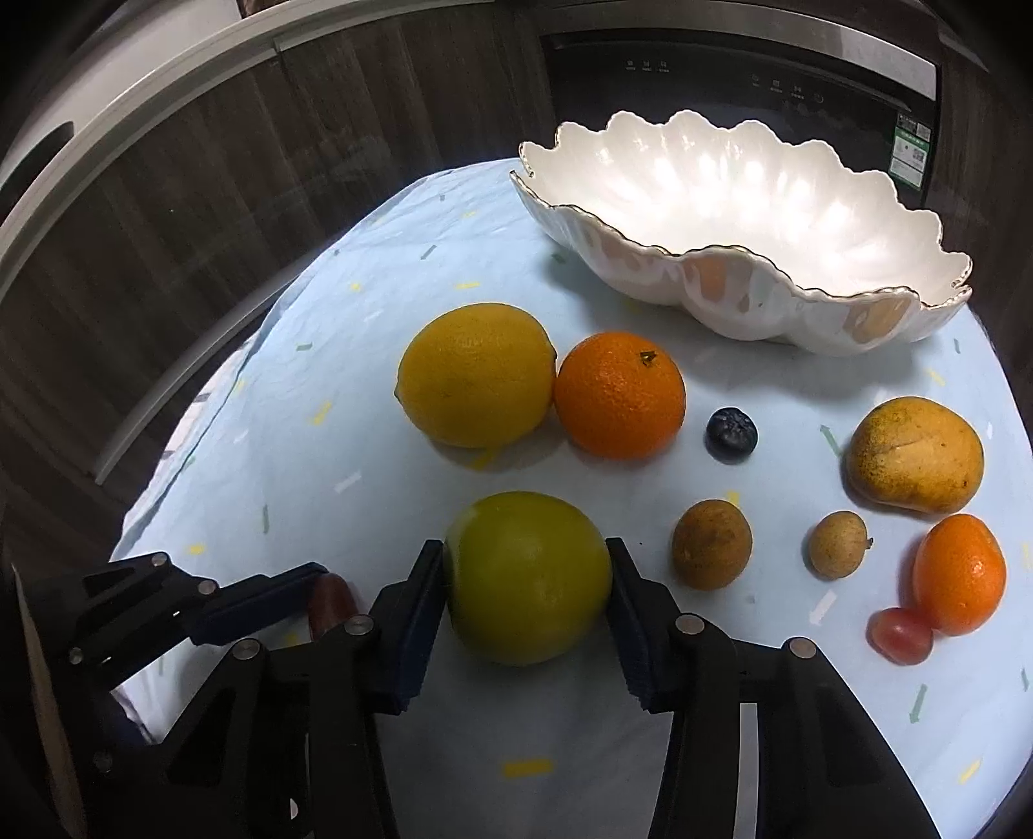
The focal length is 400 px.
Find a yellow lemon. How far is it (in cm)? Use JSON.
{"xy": [478, 371], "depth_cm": 12.6}
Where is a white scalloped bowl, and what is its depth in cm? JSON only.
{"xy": [751, 231], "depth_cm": 21.8}
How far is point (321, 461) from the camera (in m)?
0.172
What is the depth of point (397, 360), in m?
0.202
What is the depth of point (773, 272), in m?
0.096
